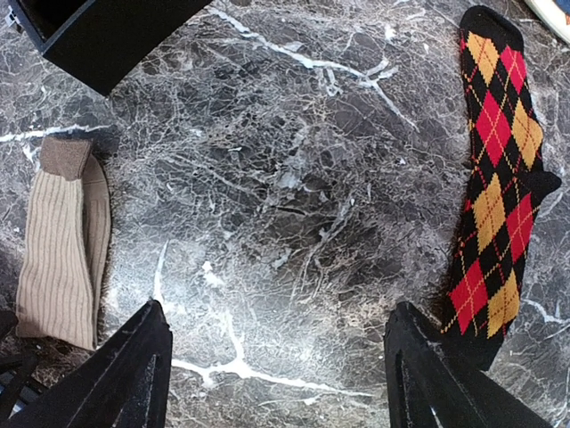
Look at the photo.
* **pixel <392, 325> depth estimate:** 79 millimeters
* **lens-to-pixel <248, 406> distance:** 194 millimeters
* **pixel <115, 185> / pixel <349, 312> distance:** 183 millimeters
